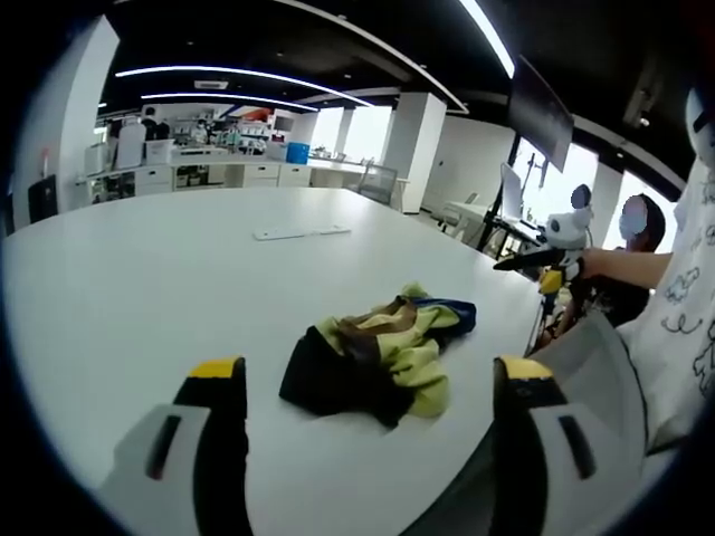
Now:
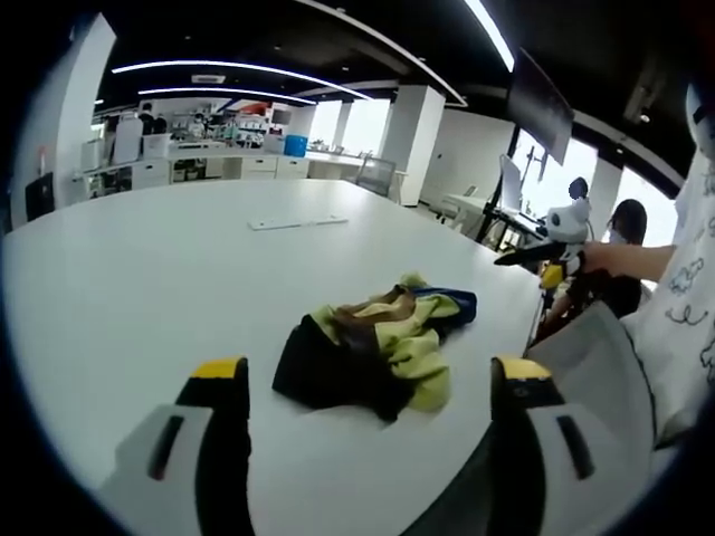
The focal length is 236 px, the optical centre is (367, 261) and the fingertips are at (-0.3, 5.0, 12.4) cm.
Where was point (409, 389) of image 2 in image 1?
[409, 396]
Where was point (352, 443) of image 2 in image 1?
[354, 449]
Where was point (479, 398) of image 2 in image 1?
[477, 405]
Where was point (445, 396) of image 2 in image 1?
[443, 405]
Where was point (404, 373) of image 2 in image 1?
[405, 381]
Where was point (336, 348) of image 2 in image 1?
[341, 359]
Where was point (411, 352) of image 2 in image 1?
[412, 362]
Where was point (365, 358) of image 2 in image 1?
[368, 368]
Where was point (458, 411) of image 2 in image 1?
[456, 418]
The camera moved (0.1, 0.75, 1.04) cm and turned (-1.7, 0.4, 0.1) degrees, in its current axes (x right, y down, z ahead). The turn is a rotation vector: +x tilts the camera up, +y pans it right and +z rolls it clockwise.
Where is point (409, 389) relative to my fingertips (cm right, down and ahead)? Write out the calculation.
Match in image 1: (409, 396)
Lens distortion: too large to triangulate
Depth ≈ 21.6 cm
Right of the camera ≈ 4.4 cm
Down from the camera ≈ 13.3 cm
Offset = (right, down, depth) - fingertips = (4.4, 13.3, 21.6) - (-0.3, 5.0, 12.4) = (4.7, 8.3, 9.2) cm
If I closed now, would that point be between the fingertips? no
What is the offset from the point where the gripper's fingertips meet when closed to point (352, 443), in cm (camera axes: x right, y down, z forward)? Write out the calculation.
Match in image 1: (354, 449)
Lens distortion: too large to triangulate
Depth ≈ 16.6 cm
Right of the camera ≈ -1.4 cm
Down from the camera ≈ 16.6 cm
Offset = (right, down, depth) - fingertips = (-1.4, 16.6, 16.6) - (-0.3, 5.0, 12.4) = (-1.1, 11.6, 4.2) cm
If I closed now, would that point be between the fingertips? no
